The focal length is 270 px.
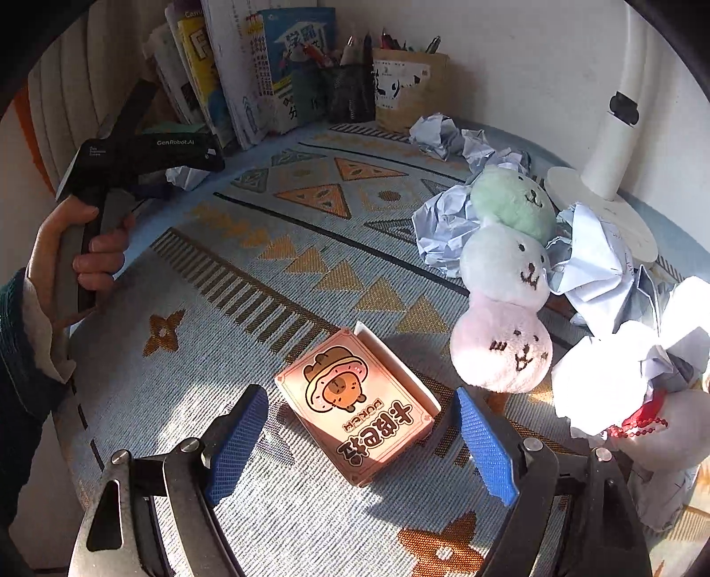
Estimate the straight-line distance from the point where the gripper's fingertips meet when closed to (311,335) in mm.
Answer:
38

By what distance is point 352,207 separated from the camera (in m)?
0.20

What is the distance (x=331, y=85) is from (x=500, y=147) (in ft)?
0.83

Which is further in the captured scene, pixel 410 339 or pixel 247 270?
pixel 247 270

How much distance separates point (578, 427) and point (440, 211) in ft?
0.42

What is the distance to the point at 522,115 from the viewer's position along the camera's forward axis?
0.24 m

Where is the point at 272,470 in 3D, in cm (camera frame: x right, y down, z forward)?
(-3.8, 6.9, 10.4)

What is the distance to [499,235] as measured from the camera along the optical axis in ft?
0.34

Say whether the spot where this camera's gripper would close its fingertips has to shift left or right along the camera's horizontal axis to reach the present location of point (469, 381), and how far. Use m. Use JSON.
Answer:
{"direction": "right", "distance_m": 0.045}

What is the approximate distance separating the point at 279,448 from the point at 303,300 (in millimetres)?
82

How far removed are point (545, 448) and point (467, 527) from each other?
0.176 feet

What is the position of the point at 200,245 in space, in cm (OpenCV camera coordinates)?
(-13.0, -5.7, 19.3)

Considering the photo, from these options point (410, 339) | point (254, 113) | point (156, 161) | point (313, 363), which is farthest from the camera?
point (254, 113)

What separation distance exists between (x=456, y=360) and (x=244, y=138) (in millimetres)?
383

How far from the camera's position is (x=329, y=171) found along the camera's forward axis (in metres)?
0.24

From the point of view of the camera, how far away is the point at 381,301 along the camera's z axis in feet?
0.49

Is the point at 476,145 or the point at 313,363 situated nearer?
the point at 313,363

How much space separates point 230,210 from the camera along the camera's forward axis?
0.711ft

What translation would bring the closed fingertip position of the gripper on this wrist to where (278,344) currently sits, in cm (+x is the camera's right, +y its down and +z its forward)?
(-4.3, -2.1, 1.0)

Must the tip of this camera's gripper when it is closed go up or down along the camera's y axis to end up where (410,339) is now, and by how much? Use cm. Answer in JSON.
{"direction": "up", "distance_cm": 2.4}

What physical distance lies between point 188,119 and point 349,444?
0.49 metres

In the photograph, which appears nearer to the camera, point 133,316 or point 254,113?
point 133,316

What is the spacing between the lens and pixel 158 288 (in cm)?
17.1

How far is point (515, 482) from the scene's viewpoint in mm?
54

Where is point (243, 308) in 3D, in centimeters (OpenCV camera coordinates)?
(-6.8, -0.4, 15.4)

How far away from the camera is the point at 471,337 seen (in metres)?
0.10

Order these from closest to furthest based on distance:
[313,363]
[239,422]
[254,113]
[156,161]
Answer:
[239,422] < [313,363] < [156,161] < [254,113]
